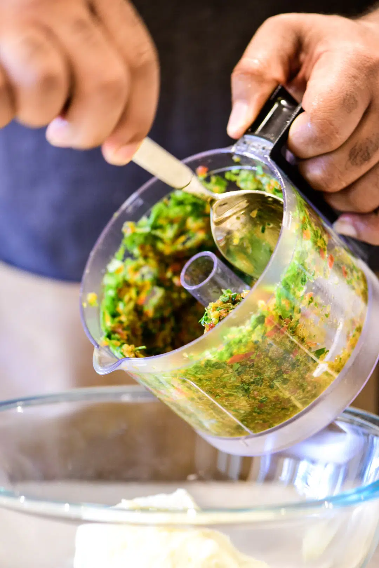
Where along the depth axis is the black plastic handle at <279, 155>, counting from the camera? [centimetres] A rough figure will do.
44cm.
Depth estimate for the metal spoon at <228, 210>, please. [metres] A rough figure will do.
0.45m.
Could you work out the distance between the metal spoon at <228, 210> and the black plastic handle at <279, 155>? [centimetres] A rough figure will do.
4cm.
